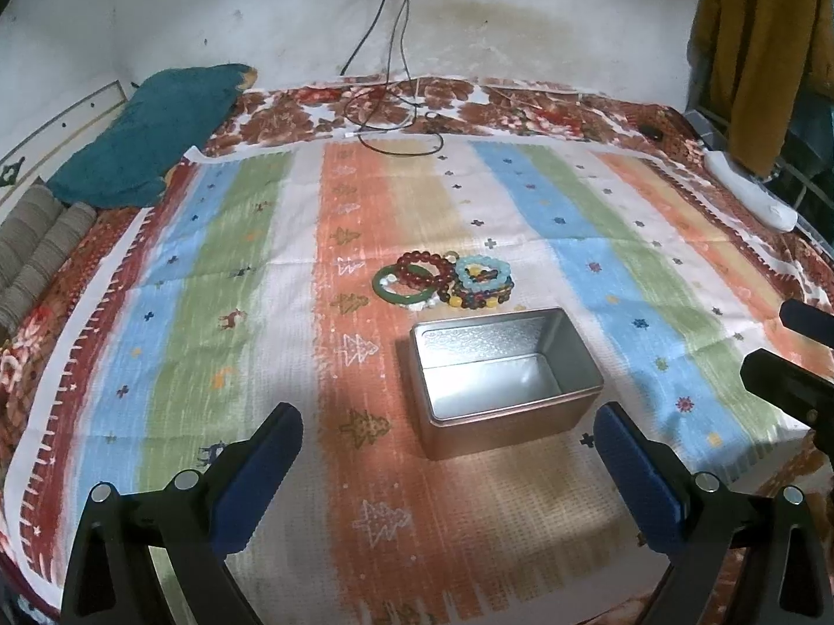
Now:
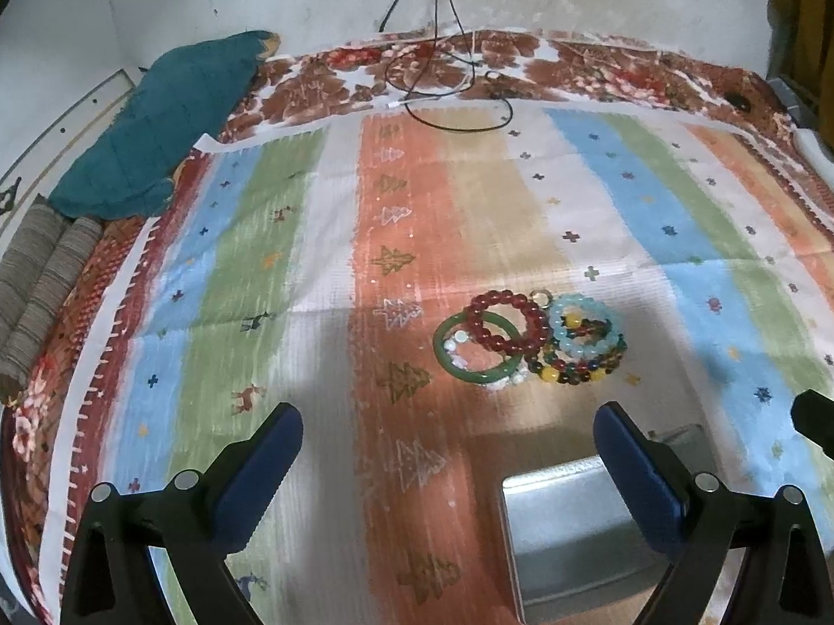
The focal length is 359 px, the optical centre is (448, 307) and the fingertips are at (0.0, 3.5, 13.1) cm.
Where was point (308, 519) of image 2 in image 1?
[273, 389]
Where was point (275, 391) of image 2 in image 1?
[254, 314]
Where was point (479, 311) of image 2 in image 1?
[405, 263]
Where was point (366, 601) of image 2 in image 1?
[314, 450]
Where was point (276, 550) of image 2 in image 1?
[245, 418]
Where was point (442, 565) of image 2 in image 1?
[375, 419]
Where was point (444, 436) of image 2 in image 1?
[377, 334]
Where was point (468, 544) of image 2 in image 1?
[395, 406]
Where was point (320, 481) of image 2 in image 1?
[285, 364]
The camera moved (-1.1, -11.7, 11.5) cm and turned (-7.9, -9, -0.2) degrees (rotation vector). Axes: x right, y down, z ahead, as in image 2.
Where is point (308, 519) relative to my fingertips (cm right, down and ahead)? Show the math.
Same point in image 1: (273, 389)
Lens distortion: too large to triangulate
Depth ≈ 20.9 cm
Right of the camera ≈ -10.0 cm
Down from the camera ≈ 15.1 cm
From the fingertips = (right, down, depth) - fingertips = (-10.0, 15.1, 20.9) - (0.0, 3.5, 13.1) = (-10.0, 11.6, 7.8) cm
Between the fingers? no
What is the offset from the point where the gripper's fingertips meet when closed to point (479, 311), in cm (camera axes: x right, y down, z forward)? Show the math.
Same point in image 1: (405, 263)
Lens distortion: small
Without the rotation = (405, 263) rotated by (7.9, 9, 0.2) degrees = (462, 212)
Disparity in y = 212 - 311 = -99 px
Pixels from centre = 212 - 307 = -95 px
Depth = (focal length × move down - pixels from centre × move ahead) / disparity = (359 × (-11.7) - (-95) × 11.5) / (-99) = (-4200.3 - (-1092.5)) / (-99) = -3107.8 / (-99) = 31.4 cm
Right of the camera = (x - centre x) × depth / focal length = (479 - 448) × 31.4 / 359 = 2.7 cm
Down from the camera = (y - centre y) × depth / focal length = (311 - 307) × 31.4 / 359 = 0.3 cm
From the fingertips = (right, down, depth) - fingertips = (2.7, 0.3, 31.4) - (0.0, 3.5, 13.1) = (2.7, -3.2, 18.3) cm
Between the fingers? no
